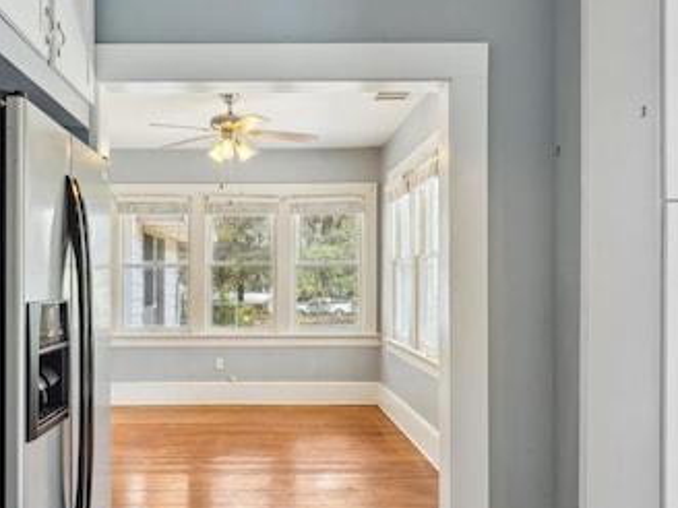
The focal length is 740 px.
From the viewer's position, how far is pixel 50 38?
2.29 meters

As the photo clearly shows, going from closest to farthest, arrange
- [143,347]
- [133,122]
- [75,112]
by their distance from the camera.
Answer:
[75,112], [133,122], [143,347]

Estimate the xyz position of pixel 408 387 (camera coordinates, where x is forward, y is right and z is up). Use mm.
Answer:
(6012, 531, -1068)

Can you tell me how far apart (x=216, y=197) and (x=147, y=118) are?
1520 mm

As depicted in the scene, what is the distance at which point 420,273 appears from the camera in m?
5.84

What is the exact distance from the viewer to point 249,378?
7.08 metres

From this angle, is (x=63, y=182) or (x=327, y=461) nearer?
(x=63, y=182)

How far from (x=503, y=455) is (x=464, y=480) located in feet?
0.60

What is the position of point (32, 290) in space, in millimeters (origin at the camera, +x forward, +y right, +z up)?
(1845, -803, -94)

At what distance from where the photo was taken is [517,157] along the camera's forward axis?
307 cm

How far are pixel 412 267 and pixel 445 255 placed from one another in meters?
2.95

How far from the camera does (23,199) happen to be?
1792 mm

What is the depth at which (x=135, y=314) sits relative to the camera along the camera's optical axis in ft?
23.1

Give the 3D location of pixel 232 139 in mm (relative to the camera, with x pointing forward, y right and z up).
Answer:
(5200, -759, 805)

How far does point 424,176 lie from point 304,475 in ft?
7.74

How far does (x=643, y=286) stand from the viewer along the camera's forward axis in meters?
2.37

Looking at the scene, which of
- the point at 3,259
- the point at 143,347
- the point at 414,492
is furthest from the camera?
the point at 143,347

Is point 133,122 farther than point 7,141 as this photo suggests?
Yes

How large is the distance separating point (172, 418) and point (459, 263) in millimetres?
4026

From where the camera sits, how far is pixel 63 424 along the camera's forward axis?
82.2 inches

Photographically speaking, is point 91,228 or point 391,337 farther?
point 391,337

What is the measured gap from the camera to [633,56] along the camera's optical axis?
247 centimetres

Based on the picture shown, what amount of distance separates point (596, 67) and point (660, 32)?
0.40m
